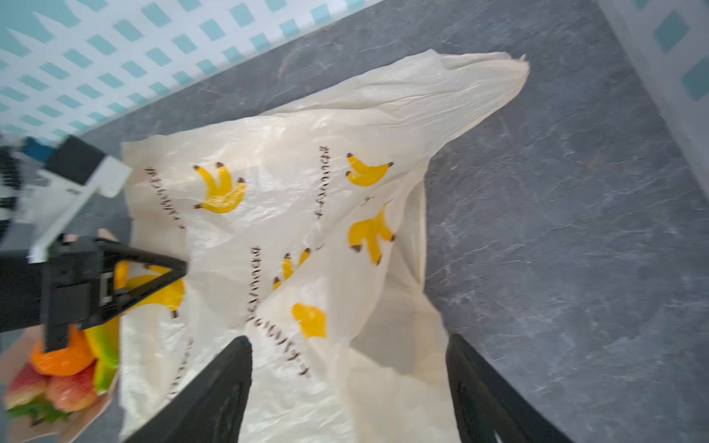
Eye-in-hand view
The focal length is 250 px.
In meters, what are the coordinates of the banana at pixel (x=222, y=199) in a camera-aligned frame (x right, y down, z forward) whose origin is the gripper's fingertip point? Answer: (-0.158, -0.066, 0.220)
